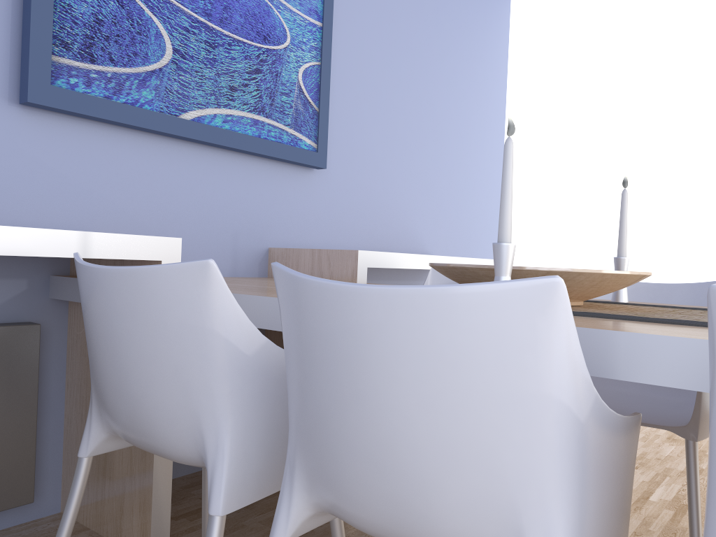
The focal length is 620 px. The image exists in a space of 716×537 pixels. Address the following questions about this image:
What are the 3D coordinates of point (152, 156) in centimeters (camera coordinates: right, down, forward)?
(-69, -37, 208)

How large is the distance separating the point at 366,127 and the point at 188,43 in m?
1.11

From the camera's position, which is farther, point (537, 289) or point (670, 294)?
point (670, 294)

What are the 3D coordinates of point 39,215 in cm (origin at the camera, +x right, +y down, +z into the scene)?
(-92, -15, 179)

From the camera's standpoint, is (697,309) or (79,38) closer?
(697,309)

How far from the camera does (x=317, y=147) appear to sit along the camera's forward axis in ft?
8.62

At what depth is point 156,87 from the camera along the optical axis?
2005 mm

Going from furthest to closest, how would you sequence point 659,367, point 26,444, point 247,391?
point 26,444 > point 247,391 > point 659,367

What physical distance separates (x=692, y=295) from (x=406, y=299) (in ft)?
5.13

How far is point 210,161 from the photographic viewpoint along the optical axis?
7.46ft

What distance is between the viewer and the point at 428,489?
0.75 m

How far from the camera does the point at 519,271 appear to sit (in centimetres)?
123

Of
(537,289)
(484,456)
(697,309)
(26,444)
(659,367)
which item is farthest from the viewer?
(26,444)

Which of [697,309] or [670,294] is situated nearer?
[697,309]

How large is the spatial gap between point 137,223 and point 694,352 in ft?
5.66

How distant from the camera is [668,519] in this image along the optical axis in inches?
79.9

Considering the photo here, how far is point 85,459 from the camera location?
1293 mm

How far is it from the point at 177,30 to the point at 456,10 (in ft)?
6.92

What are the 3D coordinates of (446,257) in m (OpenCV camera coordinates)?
(0.39, -0.05, 2.75)

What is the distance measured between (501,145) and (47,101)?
10.2 feet

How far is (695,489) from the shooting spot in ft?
5.11

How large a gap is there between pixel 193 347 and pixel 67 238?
55cm

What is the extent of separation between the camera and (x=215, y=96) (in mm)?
2190
